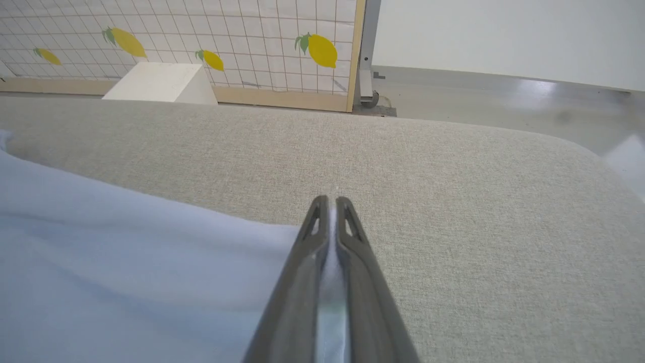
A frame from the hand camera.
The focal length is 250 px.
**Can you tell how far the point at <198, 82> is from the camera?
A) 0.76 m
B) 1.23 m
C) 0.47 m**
A) 0.76 m

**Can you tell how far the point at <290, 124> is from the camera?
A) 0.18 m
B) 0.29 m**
B) 0.29 m

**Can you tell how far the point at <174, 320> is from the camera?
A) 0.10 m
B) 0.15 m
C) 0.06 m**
B) 0.15 m

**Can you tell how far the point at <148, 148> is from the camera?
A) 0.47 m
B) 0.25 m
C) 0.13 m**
B) 0.25 m

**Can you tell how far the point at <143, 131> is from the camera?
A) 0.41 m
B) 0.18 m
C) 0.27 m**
C) 0.27 m

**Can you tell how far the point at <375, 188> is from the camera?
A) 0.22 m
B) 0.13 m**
A) 0.22 m

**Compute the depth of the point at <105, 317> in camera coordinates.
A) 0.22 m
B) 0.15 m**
B) 0.15 m

